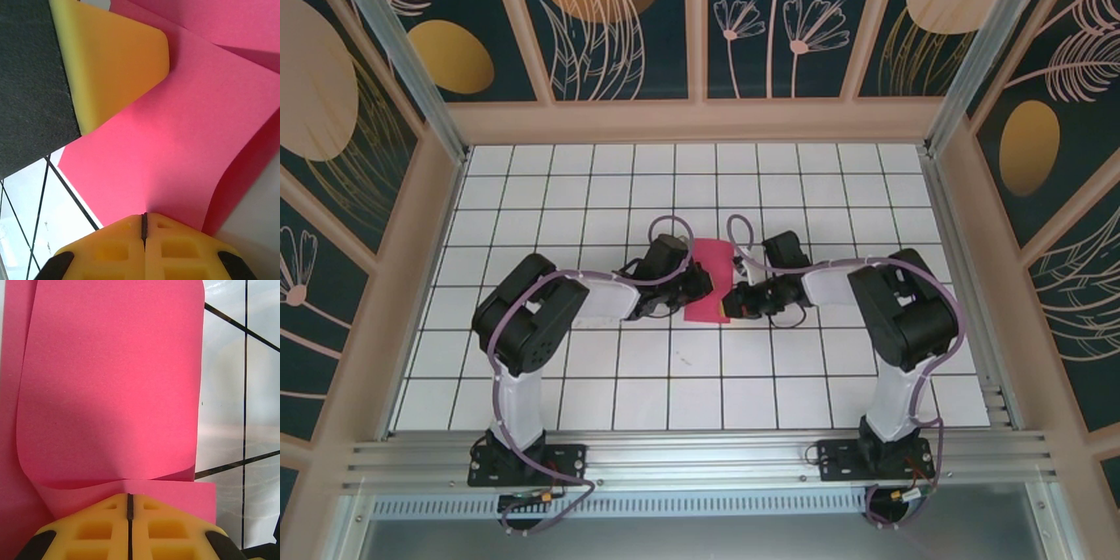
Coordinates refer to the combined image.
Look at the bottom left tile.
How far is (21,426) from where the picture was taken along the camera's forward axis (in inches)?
2.68

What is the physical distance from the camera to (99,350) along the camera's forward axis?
0.086 m

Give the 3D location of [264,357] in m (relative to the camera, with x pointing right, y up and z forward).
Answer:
(0.107, 0.054, 0.205)

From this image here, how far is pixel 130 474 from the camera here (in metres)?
0.095

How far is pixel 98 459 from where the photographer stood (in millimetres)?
85

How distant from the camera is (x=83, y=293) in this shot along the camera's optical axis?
8.2 centimetres

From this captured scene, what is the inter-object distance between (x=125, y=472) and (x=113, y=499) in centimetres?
1.3

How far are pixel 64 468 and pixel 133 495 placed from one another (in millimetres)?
28

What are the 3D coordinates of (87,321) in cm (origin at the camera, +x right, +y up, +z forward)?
(-1.9, 3.6, 8.3)

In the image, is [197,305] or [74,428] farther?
[197,305]

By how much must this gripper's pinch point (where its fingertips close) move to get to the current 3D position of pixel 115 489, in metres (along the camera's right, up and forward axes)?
(-0.006, 0.008, -0.003)

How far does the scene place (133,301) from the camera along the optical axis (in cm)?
9.8

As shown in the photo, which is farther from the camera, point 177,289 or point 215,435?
point 215,435

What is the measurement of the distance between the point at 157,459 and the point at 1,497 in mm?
64

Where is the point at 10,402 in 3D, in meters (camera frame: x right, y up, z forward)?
(-0.039, 0.005, 0.066)

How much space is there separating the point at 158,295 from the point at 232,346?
7.9 cm

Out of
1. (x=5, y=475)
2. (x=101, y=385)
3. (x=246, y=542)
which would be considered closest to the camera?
(x=5, y=475)

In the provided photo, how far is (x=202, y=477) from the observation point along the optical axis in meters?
0.139

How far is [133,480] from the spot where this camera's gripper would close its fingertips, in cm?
1.0

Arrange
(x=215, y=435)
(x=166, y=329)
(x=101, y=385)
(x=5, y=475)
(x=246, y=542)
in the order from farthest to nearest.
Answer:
(x=246, y=542)
(x=215, y=435)
(x=166, y=329)
(x=101, y=385)
(x=5, y=475)

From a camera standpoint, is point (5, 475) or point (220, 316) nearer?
point (5, 475)

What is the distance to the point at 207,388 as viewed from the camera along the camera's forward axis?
142 mm

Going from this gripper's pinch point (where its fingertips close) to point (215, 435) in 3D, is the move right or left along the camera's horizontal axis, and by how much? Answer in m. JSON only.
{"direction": "right", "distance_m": 0.051}

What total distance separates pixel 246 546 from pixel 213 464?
89mm

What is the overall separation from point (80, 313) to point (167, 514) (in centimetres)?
7.5

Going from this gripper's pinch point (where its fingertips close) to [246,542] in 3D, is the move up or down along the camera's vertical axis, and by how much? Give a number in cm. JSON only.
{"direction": "down", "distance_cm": 6.2}

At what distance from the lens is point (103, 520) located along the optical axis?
0.231 ft
